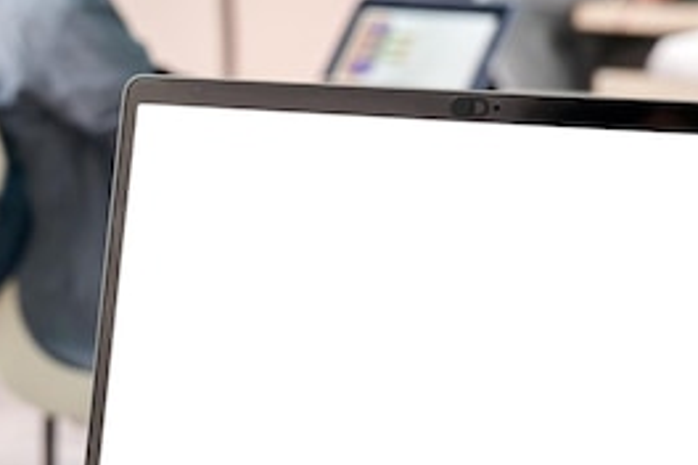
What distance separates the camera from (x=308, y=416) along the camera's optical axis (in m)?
1.08

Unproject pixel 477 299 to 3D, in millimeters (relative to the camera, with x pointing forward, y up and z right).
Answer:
(1045, -33, 63)

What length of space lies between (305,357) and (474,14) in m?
1.75

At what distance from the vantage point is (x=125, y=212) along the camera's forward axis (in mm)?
1138

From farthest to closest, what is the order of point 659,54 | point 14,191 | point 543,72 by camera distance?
point 659,54 → point 543,72 → point 14,191

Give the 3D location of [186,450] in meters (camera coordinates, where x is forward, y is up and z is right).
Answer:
(1.11, -0.11, -0.08)

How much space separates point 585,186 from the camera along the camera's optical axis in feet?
3.36

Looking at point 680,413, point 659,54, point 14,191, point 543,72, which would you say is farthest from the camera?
point 659,54

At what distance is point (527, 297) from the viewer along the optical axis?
1031mm

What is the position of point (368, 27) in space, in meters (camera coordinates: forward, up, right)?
(2.83, 0.27, 0.03)

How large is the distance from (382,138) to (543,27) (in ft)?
11.8

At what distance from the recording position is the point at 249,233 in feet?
3.63

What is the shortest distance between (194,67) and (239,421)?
4.80m

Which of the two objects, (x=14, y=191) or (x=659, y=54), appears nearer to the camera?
(x=14, y=191)

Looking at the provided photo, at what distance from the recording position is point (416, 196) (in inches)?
41.9

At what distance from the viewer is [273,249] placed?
1.10 meters

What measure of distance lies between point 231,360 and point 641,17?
329 cm

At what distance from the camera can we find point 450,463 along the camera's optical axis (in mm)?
1045

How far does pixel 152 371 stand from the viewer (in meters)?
1.12

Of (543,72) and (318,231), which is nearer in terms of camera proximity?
(318,231)

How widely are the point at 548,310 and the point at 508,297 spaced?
2cm

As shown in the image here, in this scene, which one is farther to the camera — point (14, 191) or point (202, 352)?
point (14, 191)

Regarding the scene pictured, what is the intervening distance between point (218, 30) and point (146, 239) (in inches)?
186
